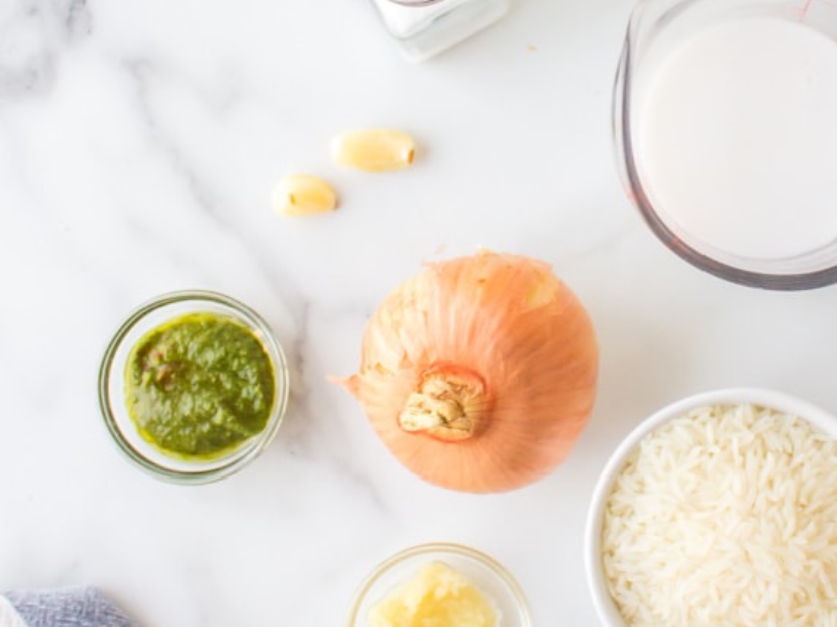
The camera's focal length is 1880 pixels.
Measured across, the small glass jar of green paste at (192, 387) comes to 0.057 metres.
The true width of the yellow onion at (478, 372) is 0.067 metres.
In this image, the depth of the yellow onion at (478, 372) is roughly 0.518 metres.
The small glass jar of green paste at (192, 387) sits 0.551 metres from the camera.
